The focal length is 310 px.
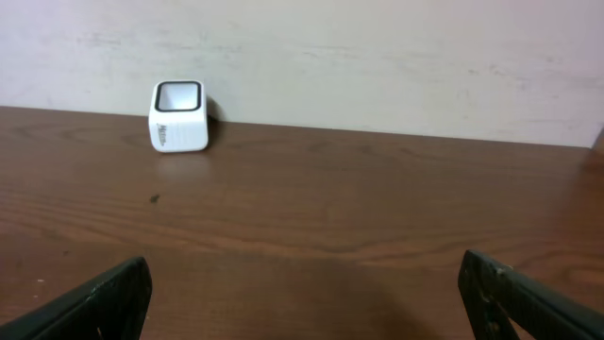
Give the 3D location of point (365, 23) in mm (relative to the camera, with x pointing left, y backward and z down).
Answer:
(-111, -511, -244)

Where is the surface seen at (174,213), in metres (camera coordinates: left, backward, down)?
(0.151, -0.369, 0.055)

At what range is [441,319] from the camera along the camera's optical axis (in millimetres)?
263

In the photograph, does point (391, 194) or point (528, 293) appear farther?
point (391, 194)

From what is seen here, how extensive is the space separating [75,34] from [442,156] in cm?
69.9

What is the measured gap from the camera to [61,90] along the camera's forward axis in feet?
2.020

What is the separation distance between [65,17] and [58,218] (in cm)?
40.5

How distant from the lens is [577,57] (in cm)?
51.2

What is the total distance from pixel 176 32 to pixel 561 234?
649mm

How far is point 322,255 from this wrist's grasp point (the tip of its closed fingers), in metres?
0.234

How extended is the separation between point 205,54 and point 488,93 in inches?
20.55

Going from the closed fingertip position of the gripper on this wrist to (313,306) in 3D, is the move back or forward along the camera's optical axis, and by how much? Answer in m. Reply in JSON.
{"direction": "forward", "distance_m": 0.174}

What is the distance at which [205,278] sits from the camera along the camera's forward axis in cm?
29.0

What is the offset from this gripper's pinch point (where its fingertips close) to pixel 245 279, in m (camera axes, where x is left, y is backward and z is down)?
(0.051, -0.197, 0.071)

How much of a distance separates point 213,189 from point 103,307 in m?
0.348

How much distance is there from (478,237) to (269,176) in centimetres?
27.9

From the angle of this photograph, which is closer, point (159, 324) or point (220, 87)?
point (159, 324)

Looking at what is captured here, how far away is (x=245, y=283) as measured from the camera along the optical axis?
0.941 feet

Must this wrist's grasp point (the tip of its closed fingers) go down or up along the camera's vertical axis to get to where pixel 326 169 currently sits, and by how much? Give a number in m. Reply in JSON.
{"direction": "up", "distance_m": 0.034}

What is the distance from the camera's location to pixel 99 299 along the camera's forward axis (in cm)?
7.4

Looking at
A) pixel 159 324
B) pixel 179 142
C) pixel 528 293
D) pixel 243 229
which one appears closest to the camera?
pixel 528 293

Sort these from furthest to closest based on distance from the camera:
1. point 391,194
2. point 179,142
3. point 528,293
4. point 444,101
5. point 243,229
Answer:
point 444,101 > point 179,142 > point 391,194 > point 243,229 > point 528,293

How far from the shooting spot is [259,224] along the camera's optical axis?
0.360 metres

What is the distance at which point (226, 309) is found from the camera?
0.867ft

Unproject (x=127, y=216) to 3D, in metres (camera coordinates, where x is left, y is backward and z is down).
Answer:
(0.203, -0.360, 0.057)

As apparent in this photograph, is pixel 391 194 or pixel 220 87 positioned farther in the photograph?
pixel 220 87

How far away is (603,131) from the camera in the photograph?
57.3 cm
